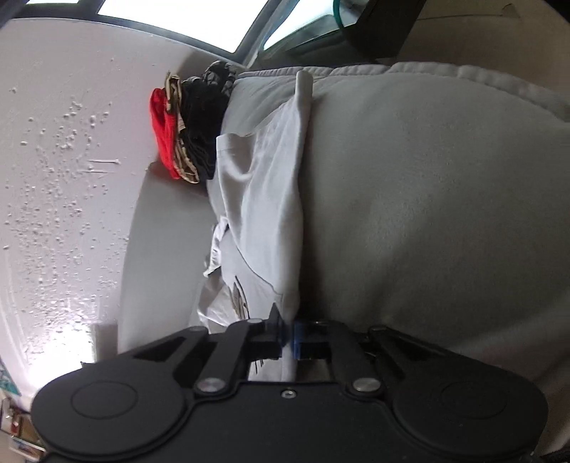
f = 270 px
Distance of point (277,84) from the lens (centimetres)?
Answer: Roughly 26 cm.
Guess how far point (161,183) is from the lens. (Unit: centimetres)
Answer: 62 cm, roughly.
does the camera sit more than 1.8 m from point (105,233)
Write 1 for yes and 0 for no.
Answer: 0
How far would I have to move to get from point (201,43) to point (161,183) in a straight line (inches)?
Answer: Close to 18 in.
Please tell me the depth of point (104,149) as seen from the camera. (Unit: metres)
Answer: Close to 0.61 m.
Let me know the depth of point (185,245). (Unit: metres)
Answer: I'd say 0.67 m.
